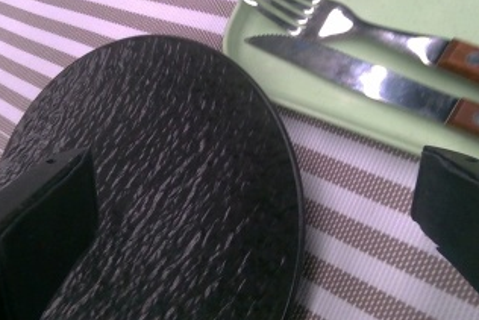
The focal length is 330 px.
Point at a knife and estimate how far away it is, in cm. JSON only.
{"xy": [384, 85], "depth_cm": 15.1}
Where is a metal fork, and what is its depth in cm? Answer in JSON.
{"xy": [314, 17], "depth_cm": 17.5}
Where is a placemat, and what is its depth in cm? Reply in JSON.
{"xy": [62, 6], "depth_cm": 27.2}
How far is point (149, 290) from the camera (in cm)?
17.0
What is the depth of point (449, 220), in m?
0.080
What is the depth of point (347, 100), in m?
0.158
